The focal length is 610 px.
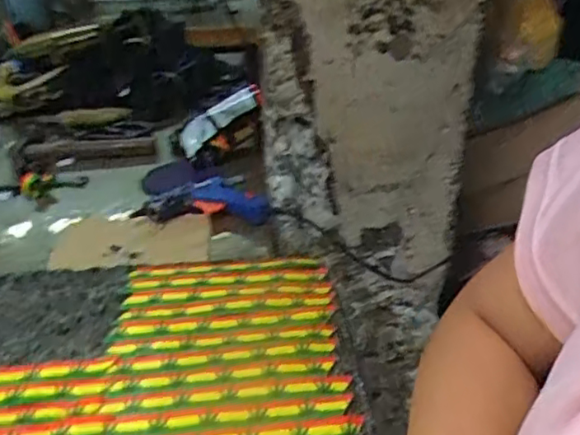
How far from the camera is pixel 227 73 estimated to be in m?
1.227

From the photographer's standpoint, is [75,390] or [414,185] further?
[414,185]

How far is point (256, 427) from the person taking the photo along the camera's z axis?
1.312 feet

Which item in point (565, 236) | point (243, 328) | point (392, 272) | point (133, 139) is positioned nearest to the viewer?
point (565, 236)

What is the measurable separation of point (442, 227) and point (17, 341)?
17.82 inches

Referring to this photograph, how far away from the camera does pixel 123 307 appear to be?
0.514 meters

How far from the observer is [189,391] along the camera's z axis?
16.85 inches

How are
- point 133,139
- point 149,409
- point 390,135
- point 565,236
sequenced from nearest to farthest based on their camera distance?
point 565,236, point 149,409, point 390,135, point 133,139

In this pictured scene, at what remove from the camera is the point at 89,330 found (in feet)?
1.609

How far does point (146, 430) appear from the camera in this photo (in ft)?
1.313

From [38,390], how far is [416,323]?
0.477 metres

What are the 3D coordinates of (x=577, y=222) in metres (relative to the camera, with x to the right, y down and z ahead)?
(0.143, 0.003, 0.306)

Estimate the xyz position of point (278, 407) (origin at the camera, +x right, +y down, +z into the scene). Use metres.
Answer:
(-0.008, 0.128, 0.415)

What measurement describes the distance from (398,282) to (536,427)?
0.452 metres

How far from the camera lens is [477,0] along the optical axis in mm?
598

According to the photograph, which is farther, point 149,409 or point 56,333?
point 56,333

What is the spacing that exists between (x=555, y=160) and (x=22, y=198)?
2.003 ft

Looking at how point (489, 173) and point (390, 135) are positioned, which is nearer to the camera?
point (390, 135)

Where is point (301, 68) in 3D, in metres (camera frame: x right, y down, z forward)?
(0.011, -0.148, 0.610)

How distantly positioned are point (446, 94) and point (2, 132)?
25.75 inches

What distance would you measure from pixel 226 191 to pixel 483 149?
1.071ft

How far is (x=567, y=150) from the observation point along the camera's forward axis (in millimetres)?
350

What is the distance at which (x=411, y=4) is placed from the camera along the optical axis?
1.913 ft
